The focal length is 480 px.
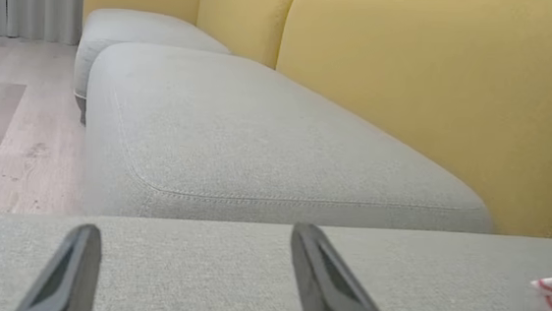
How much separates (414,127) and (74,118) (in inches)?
52.67

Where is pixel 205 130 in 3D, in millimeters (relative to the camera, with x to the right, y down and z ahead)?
(-105, -37, 710)

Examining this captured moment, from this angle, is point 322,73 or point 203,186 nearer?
point 203,186

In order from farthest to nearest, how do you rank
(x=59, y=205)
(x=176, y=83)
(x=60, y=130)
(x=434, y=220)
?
1. (x=60, y=130)
2. (x=59, y=205)
3. (x=176, y=83)
4. (x=434, y=220)

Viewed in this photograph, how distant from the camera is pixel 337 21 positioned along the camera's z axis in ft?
4.496

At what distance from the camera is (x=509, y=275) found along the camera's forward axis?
42.1 centimetres

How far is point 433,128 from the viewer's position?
3.161ft

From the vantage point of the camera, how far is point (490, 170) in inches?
32.68

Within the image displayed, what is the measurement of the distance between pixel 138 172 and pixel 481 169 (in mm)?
567

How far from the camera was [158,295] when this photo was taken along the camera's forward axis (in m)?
0.283

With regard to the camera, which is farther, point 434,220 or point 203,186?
point 434,220

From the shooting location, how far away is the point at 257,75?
125.6 cm

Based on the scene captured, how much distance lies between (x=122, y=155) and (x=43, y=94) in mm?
1622

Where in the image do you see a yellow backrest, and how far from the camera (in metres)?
(509, 75), 0.833 metres

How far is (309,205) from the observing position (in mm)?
617

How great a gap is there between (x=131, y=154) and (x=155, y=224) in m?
0.265

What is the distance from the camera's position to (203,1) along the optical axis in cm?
264.4

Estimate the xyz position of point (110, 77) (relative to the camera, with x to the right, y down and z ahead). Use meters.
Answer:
(-0.379, -0.181, 1.075)
